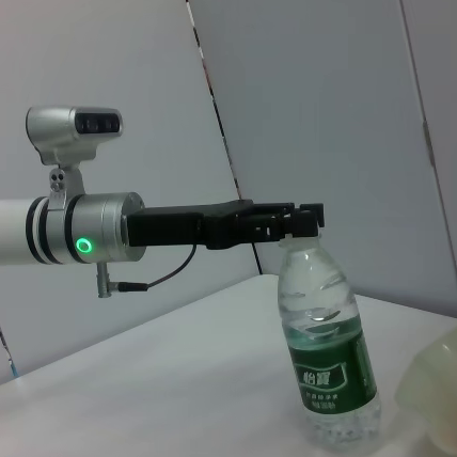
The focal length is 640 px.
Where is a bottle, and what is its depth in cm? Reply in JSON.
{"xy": [316, 302], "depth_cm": 47.6}
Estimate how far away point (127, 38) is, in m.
0.914
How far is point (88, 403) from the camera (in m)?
0.706
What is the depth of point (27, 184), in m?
0.867
